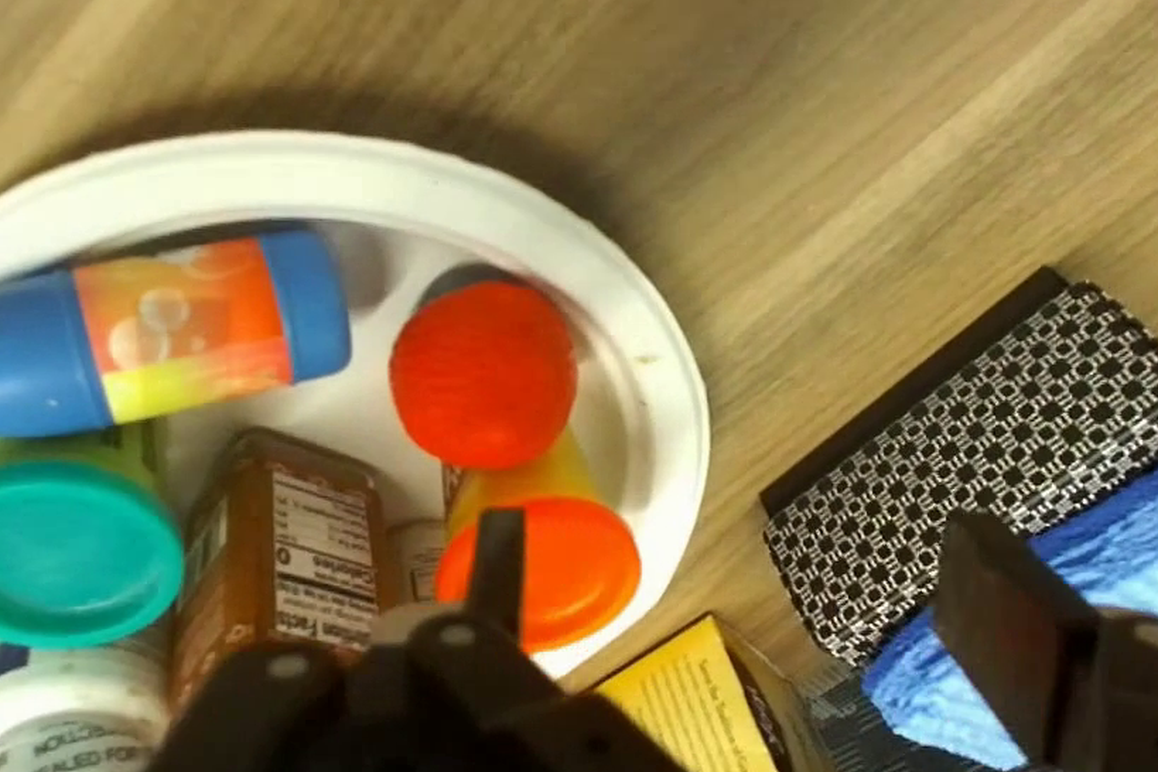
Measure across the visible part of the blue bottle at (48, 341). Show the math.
Actual size ~ 3.2 cm
Edge pixels: (37, 274), (64, 434)
Apparent size = sqrt((64 - 37)**2 + (434 - 274)**2) = 162 px
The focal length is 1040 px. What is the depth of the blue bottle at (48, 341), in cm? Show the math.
Depth = focal length * actual size / apparent size = 1040 * 3.2 / 162 = 20.5 cm
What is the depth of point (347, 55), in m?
0.217
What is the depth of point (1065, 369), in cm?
26.9
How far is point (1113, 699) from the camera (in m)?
0.102
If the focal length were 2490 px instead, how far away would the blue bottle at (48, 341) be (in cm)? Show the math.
Depth = focal length * actual size / apparent size = 2490 * 3.2 / 162 = 49.2 cm
